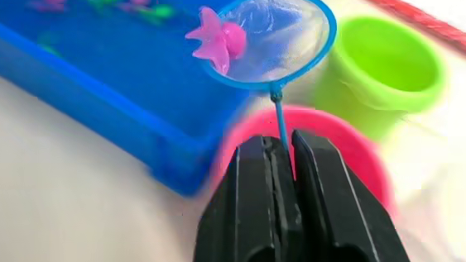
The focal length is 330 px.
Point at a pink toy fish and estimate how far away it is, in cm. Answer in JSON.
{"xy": [223, 46], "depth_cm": 18.7}
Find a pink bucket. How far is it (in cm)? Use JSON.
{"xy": [357, 150], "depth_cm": 24.3}
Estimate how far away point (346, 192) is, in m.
0.06
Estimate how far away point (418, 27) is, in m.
0.52
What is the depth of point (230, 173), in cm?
6.9
